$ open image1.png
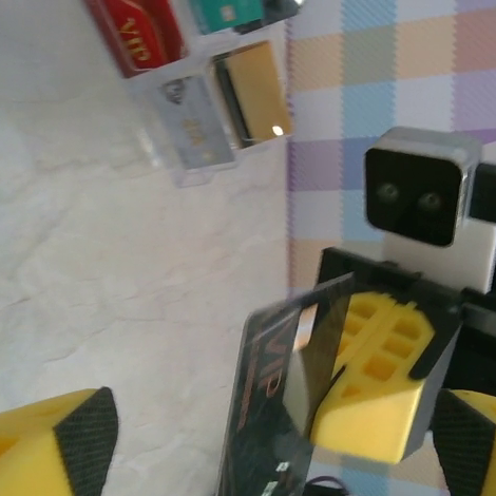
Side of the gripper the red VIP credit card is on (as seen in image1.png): left
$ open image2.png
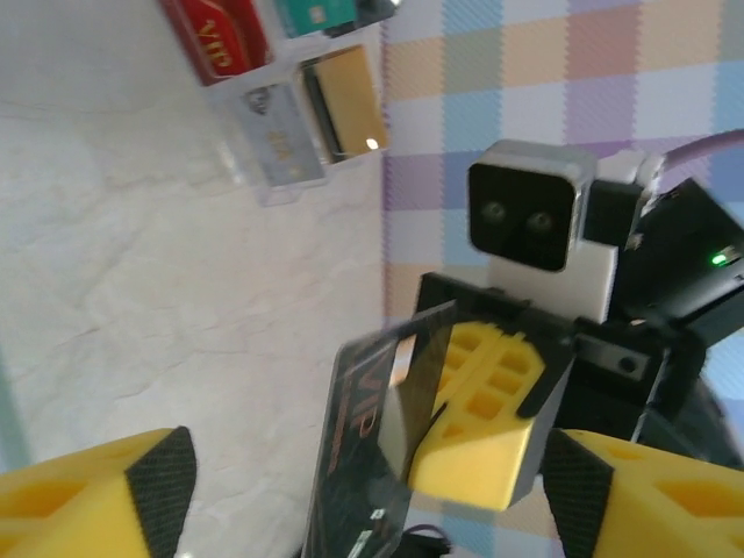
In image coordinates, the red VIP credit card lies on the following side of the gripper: left.
